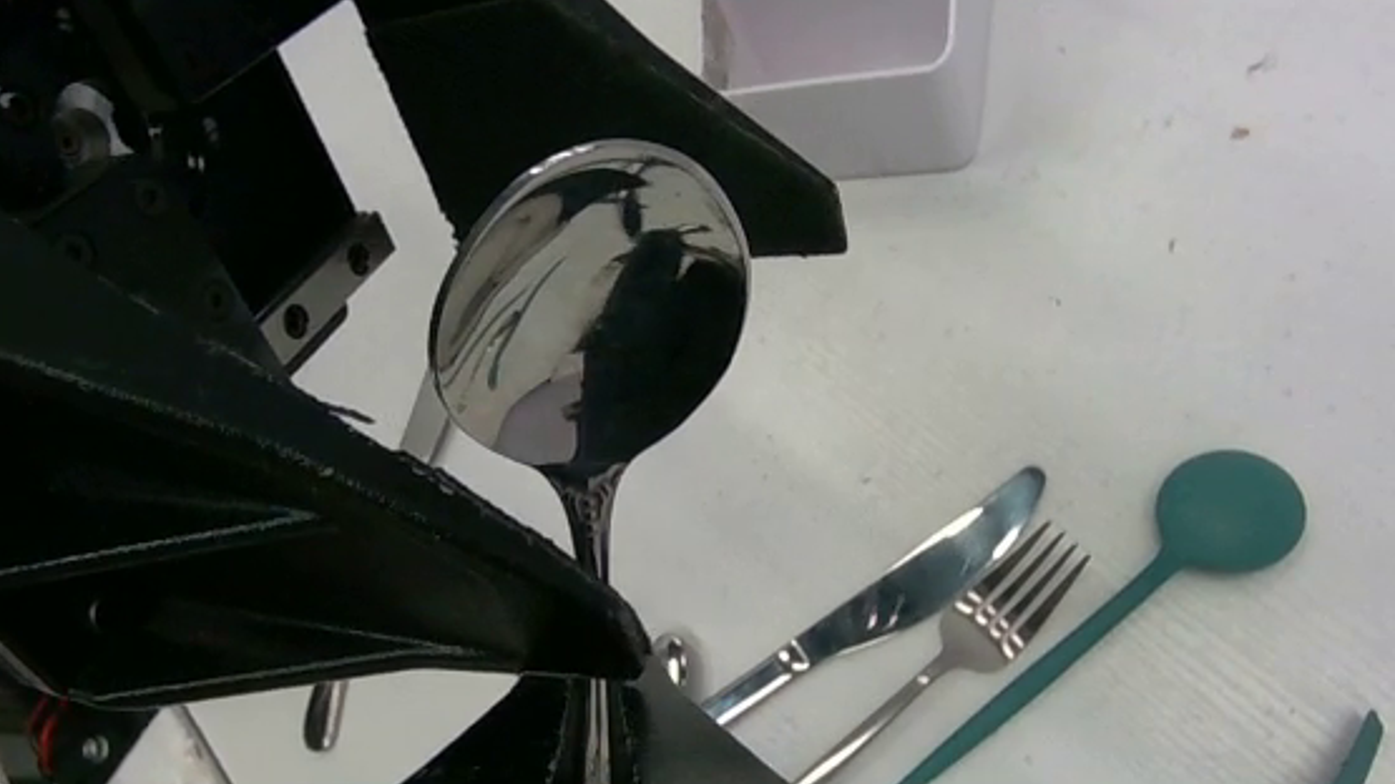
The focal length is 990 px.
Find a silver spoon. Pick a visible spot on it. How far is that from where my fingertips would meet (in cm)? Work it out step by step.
Where the fingertips would meet: at (601, 599), depth ≈ 14.9 cm
Silver spoon: at (591, 315), depth ≈ 13.0 cm
Ahead = object depth - fingertip depth = 13.0 - 14.9 = -1.9 cm
Right of the fingertips ≈ -0.1 cm
Down from the fingertips ≈ -4.0 cm
Distance = sqrt(ahead^2 + right^2 + down^2) = sqrt((-1.9)^2 + (-0.1)^2 + (-4.0)^2) = 4.4 cm
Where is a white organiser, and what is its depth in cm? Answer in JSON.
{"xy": [830, 13], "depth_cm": 38.1}
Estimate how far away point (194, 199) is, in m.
0.158
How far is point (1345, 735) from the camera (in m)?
0.297
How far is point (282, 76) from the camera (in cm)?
17.0
